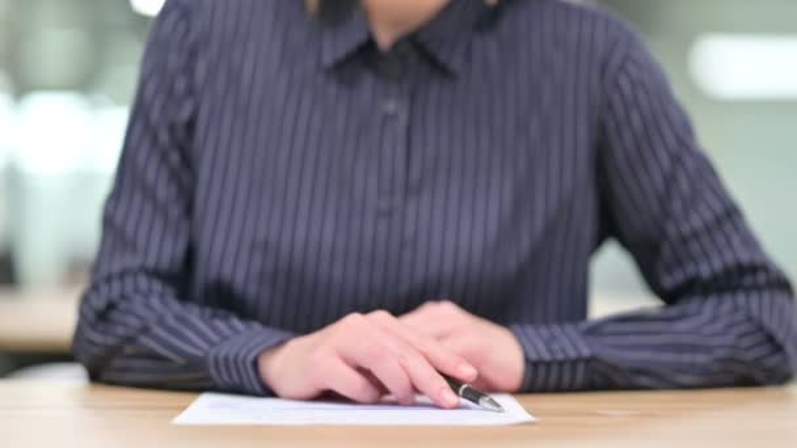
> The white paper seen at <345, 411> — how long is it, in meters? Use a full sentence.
The overall length of the white paper seen at <345, 411> works out to 0.27 metres.
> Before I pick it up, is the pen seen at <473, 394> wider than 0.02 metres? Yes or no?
No
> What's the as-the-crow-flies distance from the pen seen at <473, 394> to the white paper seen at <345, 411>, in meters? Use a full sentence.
Going straight from the pen seen at <473, 394> to the white paper seen at <345, 411> covers 0.10 metres.
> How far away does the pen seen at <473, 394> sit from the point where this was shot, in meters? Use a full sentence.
Looking through the camera, the pen seen at <473, 394> is about 1.34 metres away.
